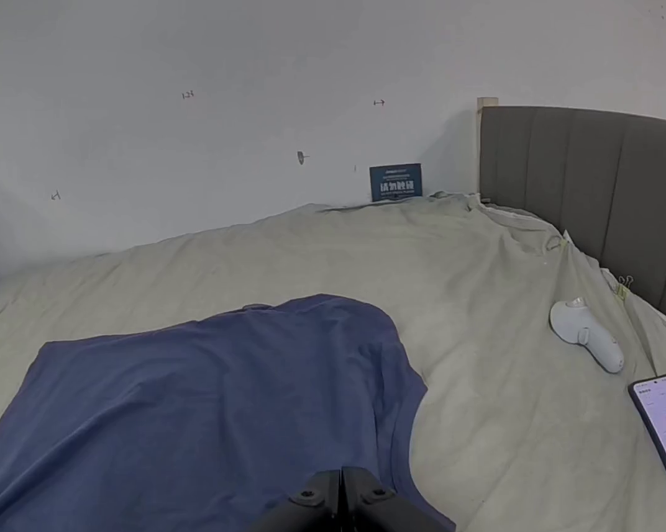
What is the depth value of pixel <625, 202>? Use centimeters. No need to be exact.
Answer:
about 44 centimeters
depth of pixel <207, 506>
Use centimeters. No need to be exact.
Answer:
about 26 centimeters
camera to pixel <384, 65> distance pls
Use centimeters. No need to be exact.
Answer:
about 103 centimeters
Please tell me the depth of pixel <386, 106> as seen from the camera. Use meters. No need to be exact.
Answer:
about 1.09 meters
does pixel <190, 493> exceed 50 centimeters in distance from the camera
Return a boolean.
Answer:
false
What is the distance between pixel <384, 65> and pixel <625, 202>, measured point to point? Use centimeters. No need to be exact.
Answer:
about 86 centimeters
